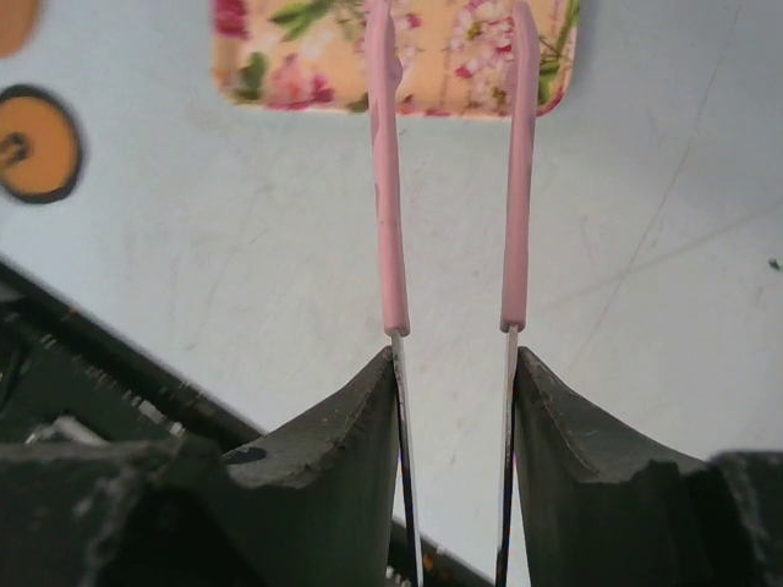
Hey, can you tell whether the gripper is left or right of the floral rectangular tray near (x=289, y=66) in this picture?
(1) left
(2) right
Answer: 2
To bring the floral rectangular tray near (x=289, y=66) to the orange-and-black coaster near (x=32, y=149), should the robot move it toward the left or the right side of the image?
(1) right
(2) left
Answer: 2
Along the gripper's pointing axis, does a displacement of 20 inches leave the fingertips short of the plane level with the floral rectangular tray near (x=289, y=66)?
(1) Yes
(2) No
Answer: 2
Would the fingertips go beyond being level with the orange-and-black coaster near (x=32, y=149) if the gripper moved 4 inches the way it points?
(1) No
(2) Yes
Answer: 1
